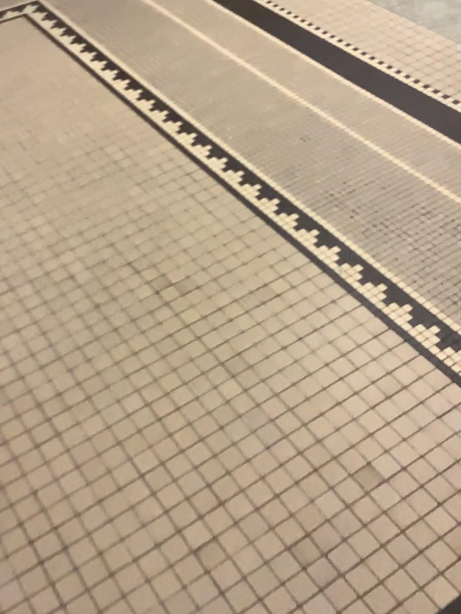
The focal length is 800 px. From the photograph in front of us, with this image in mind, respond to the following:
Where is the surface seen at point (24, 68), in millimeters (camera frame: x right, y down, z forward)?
(-693, -801, 2631)

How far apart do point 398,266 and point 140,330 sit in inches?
23.9

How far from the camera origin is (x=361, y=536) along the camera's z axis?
1389mm

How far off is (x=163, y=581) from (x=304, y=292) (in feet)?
2.36

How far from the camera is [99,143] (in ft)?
7.47

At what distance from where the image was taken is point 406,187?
206 cm

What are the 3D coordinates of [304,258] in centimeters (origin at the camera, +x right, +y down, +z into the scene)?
(18, -11, 189)

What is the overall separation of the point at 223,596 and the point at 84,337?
65 cm

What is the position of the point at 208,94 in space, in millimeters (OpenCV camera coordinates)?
(-70, -656, 2434)

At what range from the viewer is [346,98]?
7.81 feet

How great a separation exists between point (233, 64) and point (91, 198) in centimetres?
79

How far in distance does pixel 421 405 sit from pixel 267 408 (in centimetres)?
30

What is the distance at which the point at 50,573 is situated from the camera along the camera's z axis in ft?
4.50

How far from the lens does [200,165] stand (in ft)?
7.12

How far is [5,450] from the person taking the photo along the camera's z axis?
1547 millimetres

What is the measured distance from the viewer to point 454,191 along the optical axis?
204 cm

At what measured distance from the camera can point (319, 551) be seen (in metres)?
1.37
